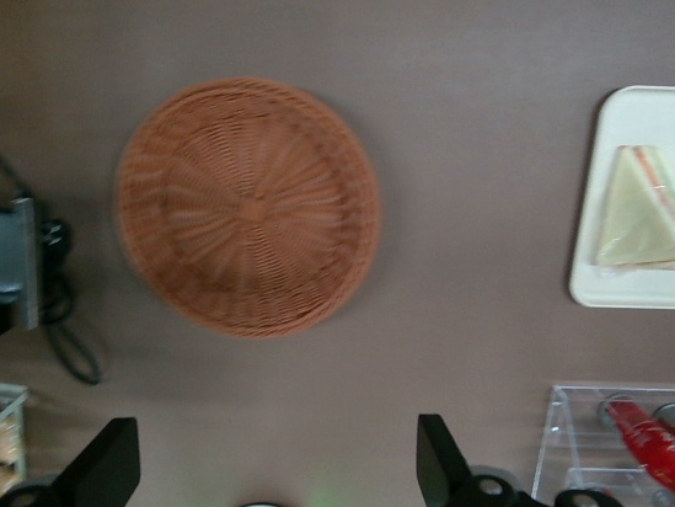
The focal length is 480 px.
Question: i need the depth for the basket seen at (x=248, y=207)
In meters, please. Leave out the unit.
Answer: 0.573

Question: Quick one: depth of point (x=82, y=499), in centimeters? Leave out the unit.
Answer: 11.1

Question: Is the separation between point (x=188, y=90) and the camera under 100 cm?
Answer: Yes.

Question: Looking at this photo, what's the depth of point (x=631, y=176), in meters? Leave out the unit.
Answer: 0.534

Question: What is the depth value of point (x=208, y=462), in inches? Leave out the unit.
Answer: 27.3

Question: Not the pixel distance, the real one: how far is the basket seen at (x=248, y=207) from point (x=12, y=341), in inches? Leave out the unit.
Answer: 15.1

